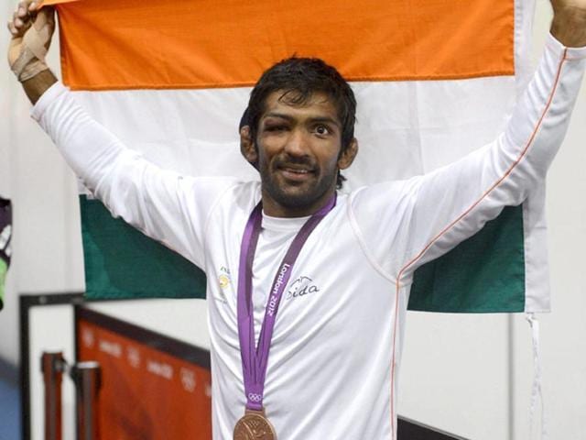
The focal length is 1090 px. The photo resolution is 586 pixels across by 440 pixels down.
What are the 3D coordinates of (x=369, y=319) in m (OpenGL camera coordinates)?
(0.16, -0.21, -2.26)

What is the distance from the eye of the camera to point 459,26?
2414mm

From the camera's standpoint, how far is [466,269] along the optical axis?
2.43m

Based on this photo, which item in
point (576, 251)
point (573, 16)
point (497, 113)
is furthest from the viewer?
point (576, 251)

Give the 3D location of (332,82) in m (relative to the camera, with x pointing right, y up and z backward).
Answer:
(0.09, 0.30, -2.35)

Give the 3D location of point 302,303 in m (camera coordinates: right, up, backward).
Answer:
(0.02, -0.17, -2.28)

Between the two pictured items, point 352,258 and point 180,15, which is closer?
point 352,258

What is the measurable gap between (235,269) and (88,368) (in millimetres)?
1320

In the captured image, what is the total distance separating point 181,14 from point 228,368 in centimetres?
96

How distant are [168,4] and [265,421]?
114cm

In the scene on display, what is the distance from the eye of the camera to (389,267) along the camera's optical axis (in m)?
2.26

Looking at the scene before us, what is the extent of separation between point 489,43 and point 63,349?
224 cm

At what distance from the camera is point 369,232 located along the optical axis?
2.27 m

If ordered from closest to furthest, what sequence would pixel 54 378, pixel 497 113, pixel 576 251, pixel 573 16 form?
pixel 573 16
pixel 497 113
pixel 576 251
pixel 54 378

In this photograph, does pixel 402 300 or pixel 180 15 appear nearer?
pixel 402 300

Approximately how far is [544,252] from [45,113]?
4.24 ft

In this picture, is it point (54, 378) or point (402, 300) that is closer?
point (402, 300)

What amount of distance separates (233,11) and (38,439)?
2.19 metres

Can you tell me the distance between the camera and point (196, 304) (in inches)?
180

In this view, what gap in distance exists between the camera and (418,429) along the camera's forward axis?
2275 mm

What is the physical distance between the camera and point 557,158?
9.43 feet

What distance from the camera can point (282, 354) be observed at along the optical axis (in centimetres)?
229

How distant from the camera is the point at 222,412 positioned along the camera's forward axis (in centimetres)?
240
